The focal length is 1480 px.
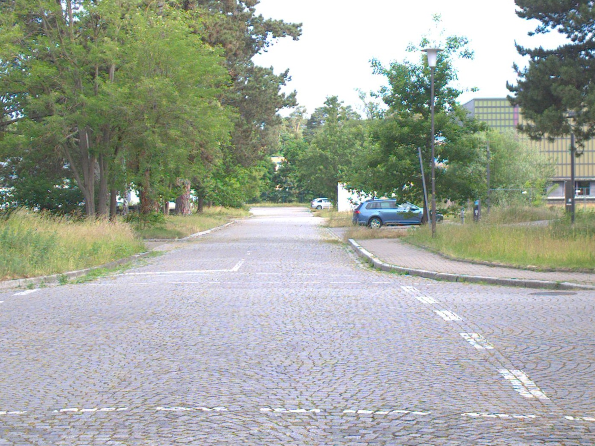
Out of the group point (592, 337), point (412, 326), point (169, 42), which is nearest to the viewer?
point (592, 337)

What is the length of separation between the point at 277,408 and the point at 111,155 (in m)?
46.7

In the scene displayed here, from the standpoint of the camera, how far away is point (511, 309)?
19081mm

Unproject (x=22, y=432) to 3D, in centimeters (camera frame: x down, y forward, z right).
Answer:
(133, 948, -176)

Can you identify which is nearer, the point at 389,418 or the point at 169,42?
the point at 389,418

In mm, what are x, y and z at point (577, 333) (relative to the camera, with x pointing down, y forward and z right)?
(1184, 15908, 3008)

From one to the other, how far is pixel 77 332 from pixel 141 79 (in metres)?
38.4

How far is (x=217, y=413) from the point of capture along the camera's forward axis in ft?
33.4

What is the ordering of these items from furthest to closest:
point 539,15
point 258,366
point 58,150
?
point 58,150
point 539,15
point 258,366

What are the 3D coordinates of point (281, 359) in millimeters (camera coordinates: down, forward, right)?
(1222, 13321, -144)

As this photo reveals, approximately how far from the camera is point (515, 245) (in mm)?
31463

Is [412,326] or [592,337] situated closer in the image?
[592,337]

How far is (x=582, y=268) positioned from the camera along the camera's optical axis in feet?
92.3

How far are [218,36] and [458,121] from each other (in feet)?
62.0

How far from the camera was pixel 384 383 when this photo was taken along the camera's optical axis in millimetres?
11756

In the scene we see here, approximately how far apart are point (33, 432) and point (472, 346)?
6145 millimetres

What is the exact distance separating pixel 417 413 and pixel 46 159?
161ft

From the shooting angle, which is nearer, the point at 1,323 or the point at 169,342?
the point at 169,342

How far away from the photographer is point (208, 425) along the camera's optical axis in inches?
381

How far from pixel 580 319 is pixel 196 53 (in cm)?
3773

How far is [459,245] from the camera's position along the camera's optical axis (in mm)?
35903

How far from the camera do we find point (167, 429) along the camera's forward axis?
9.58m

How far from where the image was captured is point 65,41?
191ft
